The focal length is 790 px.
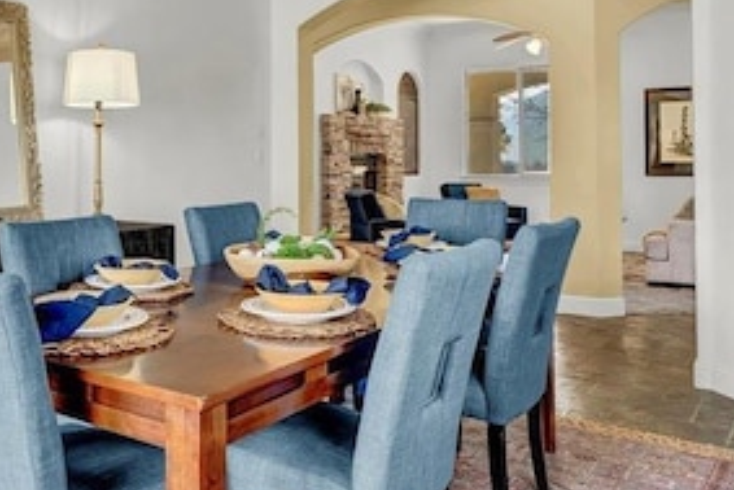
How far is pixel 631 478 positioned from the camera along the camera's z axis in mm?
3221

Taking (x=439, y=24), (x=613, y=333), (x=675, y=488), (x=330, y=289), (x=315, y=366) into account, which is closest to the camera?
(x=315, y=366)

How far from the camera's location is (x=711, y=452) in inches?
140

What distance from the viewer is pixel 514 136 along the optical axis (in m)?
10.3

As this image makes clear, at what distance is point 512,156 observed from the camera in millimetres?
10303

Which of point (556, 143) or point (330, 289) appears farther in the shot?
point (556, 143)

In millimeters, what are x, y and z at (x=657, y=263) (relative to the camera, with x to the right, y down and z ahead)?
(2545, 115, 7979)

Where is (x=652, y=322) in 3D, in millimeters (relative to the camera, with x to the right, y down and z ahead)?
(1947, 513, 6271)

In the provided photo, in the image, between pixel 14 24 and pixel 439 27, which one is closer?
pixel 14 24

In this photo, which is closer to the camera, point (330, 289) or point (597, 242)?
point (330, 289)

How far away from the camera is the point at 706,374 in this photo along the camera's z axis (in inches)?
177

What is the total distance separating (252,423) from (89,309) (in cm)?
48

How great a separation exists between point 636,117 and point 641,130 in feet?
0.54

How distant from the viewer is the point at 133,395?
5.02 feet

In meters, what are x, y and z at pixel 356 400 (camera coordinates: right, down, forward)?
(-0.06, 0.57, 3.08)

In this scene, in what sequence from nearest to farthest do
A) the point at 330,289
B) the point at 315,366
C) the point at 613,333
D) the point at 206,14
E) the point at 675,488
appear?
the point at 315,366
the point at 330,289
the point at 675,488
the point at 206,14
the point at 613,333

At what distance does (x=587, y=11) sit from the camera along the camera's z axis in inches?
251

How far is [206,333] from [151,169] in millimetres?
2844

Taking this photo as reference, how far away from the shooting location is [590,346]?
5.39m

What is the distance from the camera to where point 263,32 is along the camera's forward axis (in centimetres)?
550

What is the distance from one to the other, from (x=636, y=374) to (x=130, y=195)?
2.93 metres

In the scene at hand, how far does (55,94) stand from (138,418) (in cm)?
281

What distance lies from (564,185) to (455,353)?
15.7ft
